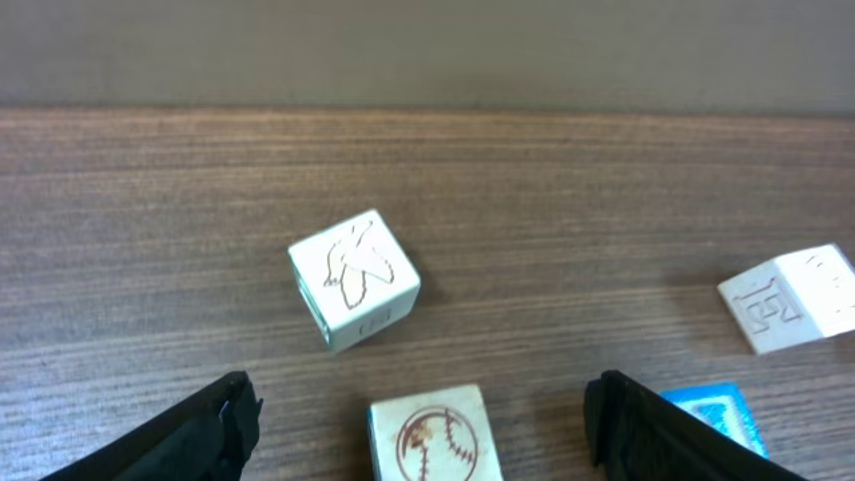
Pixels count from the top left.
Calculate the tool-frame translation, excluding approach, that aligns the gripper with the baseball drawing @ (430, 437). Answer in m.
Right by 0.001 m, then down by 0.025 m.
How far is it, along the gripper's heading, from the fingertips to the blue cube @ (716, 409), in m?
0.022 m.
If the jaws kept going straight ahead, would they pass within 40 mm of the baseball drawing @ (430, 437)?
Yep.
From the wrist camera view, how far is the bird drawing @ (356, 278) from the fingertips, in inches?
1.8 in.
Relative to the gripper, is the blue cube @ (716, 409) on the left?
Nope.
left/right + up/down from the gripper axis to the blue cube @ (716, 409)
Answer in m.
Right by 0.086 m, then down by 0.028 m.
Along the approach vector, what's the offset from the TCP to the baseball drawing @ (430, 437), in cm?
0.9 cm.
